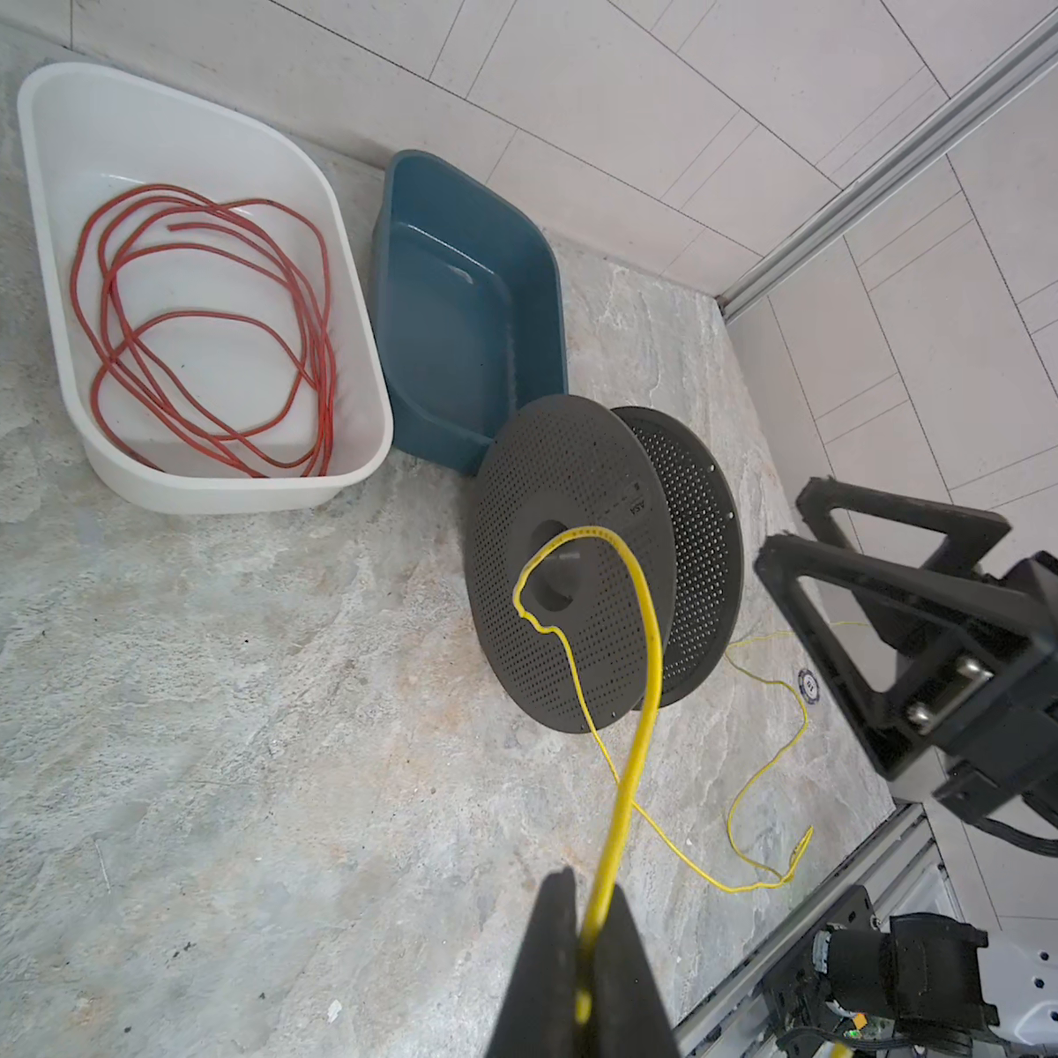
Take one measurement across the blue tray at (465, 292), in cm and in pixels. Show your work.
True span: about 25.2 cm
Opposite edges: (453, 167), (479, 464)
Span in pixels = sqrt((479 - 453)^2 + (464 - 167)^2) = 298 px
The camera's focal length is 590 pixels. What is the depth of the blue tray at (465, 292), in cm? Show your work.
Depth = focal length * true span / span in pixels = 590 * 25.2 / 298 = 49.9 cm
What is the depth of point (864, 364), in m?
0.807
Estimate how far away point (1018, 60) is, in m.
0.647
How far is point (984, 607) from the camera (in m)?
0.171
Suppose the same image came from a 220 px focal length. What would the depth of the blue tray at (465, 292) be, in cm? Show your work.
Depth = focal length * true span / span in pixels = 220 * 25.2 / 298 = 18.6 cm
